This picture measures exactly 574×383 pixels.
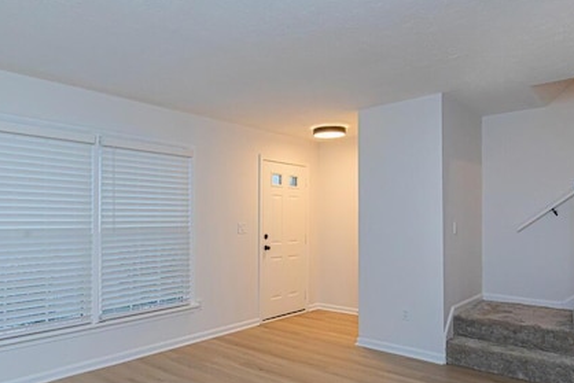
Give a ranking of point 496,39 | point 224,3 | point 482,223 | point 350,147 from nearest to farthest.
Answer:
1. point 224,3
2. point 496,39
3. point 482,223
4. point 350,147

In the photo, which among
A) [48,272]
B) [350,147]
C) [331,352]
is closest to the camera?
[48,272]

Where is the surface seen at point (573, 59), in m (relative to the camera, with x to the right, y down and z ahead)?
(2.11, -0.96, 3.24)

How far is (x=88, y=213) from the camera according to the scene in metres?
3.84

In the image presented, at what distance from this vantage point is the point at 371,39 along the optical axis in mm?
2824

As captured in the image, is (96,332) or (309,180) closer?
(96,332)

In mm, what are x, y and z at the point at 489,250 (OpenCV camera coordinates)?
(2350, 695, 4954)

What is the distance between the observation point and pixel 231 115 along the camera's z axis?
4.81 metres

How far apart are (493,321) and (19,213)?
4.24m

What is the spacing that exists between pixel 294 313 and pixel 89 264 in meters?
3.02

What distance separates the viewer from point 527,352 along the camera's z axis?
143 inches

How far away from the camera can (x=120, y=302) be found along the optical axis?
13.2 feet

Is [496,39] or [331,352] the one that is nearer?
[496,39]

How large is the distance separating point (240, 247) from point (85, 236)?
191 cm

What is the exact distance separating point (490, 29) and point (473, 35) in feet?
0.36

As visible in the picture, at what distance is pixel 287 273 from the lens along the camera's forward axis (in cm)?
586

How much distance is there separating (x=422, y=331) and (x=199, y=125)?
3184 mm

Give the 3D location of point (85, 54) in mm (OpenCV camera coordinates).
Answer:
(-1427, -965, 3073)

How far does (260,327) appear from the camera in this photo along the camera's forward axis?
5223mm

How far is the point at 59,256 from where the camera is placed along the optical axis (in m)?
3.62

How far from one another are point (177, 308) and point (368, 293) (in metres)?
2.04

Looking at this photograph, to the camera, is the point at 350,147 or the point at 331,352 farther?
the point at 350,147

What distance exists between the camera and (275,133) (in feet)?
18.7
